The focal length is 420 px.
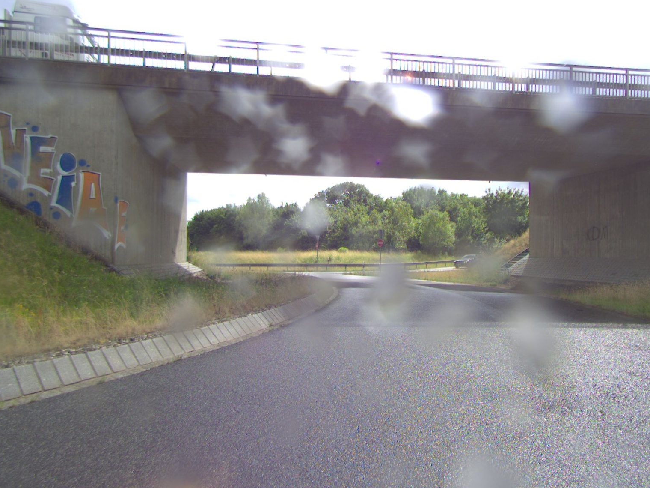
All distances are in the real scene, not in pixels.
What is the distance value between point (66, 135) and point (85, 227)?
2617 millimetres

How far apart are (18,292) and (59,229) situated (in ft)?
16.4

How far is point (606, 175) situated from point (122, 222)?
21.4 metres

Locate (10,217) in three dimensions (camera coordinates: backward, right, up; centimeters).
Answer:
(-1008, -747, 60)

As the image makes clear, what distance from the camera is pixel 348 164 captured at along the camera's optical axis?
805 inches

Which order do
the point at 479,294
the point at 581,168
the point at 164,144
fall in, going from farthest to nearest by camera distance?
the point at 581,168, the point at 164,144, the point at 479,294

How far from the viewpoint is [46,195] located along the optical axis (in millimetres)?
12210

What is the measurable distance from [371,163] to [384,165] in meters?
0.80

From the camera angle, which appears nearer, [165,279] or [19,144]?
[165,279]

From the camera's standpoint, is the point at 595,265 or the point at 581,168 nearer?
the point at 595,265

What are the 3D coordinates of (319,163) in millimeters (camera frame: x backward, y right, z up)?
(-20239, -244, 3712)

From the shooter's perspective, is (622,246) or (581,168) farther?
(581,168)

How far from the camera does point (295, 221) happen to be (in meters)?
76.9

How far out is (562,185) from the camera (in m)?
23.4

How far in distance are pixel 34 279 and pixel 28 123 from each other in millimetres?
6201

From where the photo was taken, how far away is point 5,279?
802 centimetres

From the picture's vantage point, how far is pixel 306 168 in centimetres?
2173

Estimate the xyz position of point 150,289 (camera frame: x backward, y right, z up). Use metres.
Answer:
(-10.38, -4.29, -1.09)

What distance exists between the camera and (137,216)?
49.5 feet

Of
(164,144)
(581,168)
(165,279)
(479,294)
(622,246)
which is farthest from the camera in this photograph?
(581,168)

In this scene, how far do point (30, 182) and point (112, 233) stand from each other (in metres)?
2.59

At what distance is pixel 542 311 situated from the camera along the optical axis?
408 inches

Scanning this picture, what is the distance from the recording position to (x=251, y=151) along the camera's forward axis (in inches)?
688
